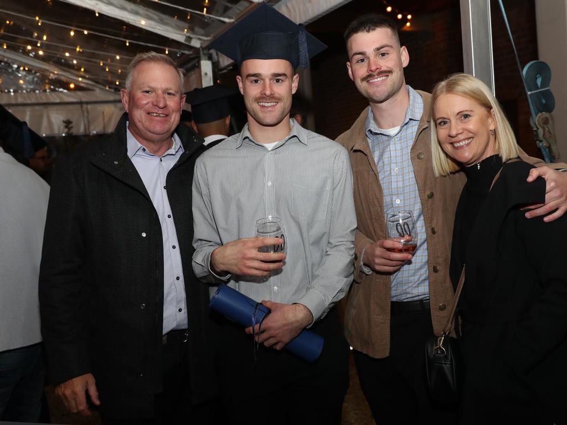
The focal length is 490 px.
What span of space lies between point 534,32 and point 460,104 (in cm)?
300

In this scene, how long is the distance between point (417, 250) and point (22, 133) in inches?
108

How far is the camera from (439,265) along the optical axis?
6.76 ft

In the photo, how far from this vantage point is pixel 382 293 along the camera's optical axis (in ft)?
7.01

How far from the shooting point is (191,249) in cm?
210

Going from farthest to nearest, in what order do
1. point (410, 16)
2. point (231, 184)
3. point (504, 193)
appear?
point (410, 16) > point (231, 184) > point (504, 193)

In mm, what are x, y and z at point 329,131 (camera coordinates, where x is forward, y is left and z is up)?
(11469, -1083, 1888)

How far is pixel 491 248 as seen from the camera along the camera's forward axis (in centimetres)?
167

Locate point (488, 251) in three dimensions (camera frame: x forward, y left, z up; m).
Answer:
(1.68, -0.70, -0.13)

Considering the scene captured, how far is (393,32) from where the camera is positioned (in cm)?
223

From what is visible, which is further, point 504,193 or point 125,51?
point 125,51

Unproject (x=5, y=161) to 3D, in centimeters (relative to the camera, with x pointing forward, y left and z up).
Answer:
(235, 133, 25)

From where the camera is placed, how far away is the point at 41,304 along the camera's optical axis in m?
2.03

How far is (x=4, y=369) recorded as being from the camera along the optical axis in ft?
7.39

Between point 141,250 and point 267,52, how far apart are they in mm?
955

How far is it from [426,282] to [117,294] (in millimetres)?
1311

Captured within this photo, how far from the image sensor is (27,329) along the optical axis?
7.62ft

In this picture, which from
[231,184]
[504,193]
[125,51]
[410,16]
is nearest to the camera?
[504,193]

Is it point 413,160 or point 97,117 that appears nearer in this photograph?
point 413,160

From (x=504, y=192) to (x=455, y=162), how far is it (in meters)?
0.43

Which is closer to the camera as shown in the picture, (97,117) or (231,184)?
(231,184)

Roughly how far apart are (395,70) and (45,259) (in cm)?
171

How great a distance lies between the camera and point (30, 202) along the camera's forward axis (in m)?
2.38
